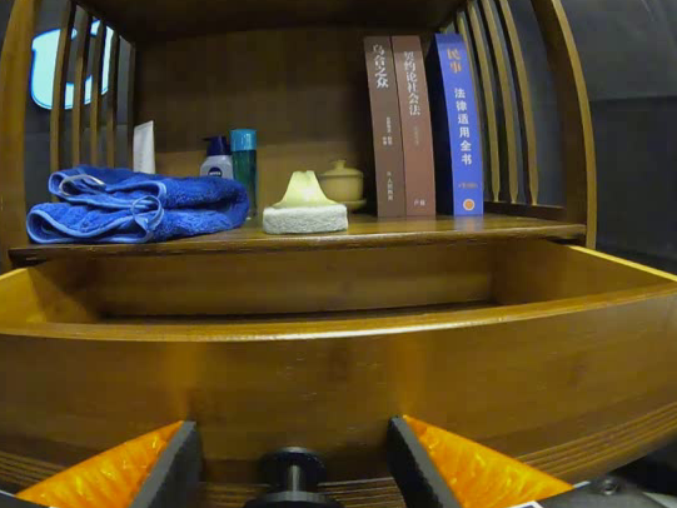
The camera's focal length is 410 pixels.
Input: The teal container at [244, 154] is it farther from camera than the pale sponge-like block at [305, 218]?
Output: yes
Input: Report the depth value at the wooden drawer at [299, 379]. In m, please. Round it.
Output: Around 0.14 meters.
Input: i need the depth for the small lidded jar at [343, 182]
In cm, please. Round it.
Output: Approximately 55 centimeters.
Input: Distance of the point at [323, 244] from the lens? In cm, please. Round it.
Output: The depth is 31 centimeters.
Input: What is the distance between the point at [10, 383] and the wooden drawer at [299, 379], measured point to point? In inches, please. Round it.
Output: My estimate is 5 inches.
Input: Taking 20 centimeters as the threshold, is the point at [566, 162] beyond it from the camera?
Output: yes
